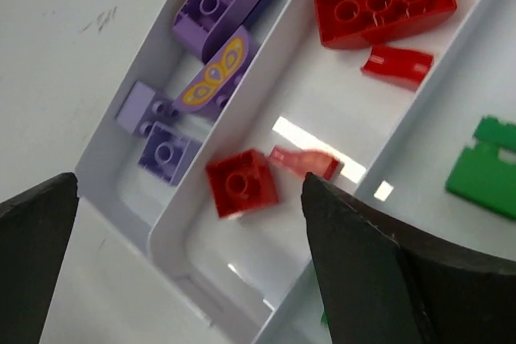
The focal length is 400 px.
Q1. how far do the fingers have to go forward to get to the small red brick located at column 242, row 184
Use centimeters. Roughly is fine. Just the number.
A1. 4

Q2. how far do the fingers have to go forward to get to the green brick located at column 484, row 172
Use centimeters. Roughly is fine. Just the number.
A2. 1

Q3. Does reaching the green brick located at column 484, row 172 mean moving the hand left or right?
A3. right

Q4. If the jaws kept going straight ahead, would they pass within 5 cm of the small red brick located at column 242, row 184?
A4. no

